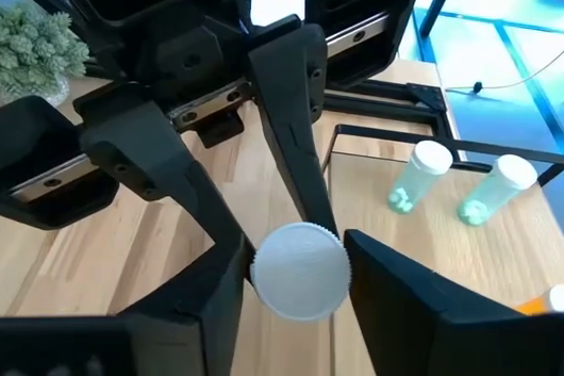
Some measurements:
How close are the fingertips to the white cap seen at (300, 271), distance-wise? 0.6in
